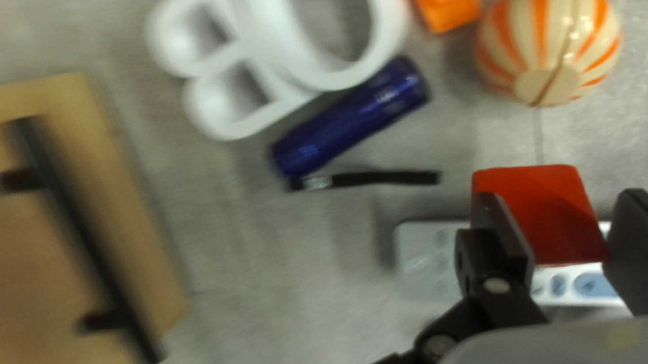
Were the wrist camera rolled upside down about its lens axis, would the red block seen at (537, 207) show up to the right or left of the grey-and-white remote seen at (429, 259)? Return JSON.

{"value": "left"}

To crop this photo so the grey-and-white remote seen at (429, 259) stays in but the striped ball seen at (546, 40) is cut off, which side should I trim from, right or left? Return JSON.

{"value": "right"}

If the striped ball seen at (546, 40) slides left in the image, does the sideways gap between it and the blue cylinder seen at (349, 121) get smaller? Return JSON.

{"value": "yes"}

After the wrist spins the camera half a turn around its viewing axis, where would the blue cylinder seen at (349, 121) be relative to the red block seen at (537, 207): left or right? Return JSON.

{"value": "right"}

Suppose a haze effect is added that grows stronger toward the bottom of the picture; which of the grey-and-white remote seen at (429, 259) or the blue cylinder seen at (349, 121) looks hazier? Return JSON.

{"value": "the grey-and-white remote"}

